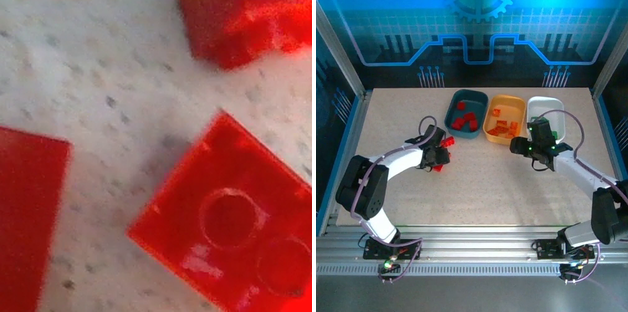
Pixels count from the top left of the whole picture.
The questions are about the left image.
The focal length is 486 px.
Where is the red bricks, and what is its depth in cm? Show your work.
Pixel: (256, 236)
Edge pixels: (211, 301), (305, 182)
Size in pixels = sqrt((305 - 211)^2 + (301 - 182)^2) = 152 px
True size ≈ 3.1 cm
Distance from the camera = focal length * true size / size in pixels = 486 * 3.1 / 152 = 9.9 cm
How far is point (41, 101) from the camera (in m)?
0.115
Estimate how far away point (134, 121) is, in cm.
11.8
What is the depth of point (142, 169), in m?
0.119
